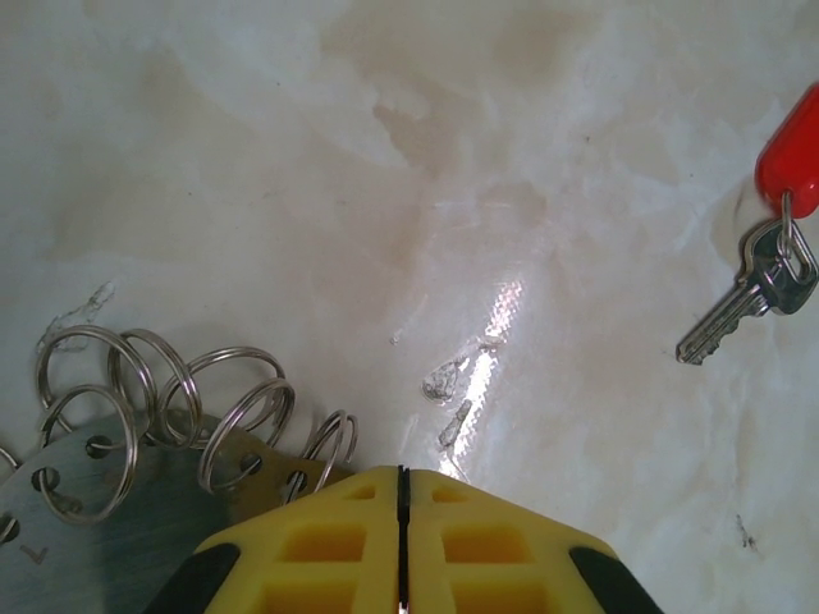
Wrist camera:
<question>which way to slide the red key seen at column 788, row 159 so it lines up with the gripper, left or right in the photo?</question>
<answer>Left</answer>
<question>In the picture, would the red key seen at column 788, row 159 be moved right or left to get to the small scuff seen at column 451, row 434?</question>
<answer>Left</answer>
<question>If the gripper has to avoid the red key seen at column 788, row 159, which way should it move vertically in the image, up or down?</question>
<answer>Down</answer>
